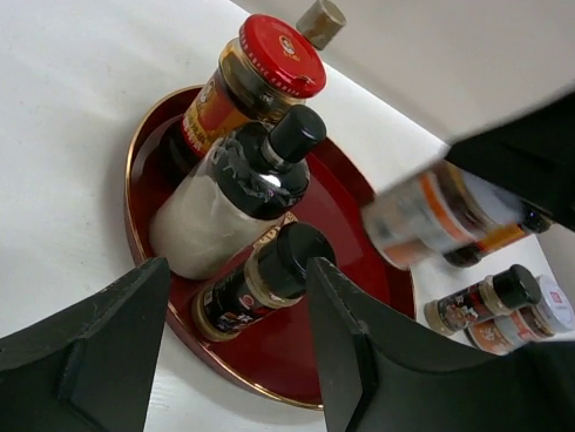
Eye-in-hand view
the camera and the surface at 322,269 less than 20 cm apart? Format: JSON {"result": true}
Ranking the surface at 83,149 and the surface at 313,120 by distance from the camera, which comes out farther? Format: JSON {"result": "surface at 83,149"}
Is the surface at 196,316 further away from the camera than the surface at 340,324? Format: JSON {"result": true}
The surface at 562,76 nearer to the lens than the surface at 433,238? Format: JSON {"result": false}
